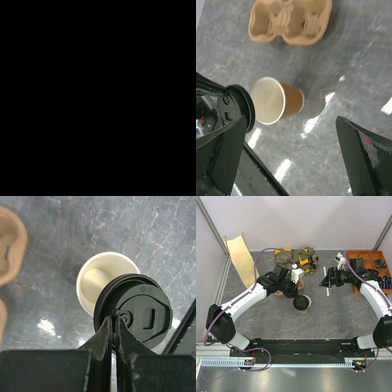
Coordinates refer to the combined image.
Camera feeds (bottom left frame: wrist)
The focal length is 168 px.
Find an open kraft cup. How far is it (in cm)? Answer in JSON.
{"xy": [105, 277], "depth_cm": 30.5}
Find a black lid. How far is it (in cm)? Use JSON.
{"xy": [133, 313], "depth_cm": 15.9}
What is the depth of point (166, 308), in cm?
17.8
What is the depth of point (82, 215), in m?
0.28
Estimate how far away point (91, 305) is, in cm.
22.4
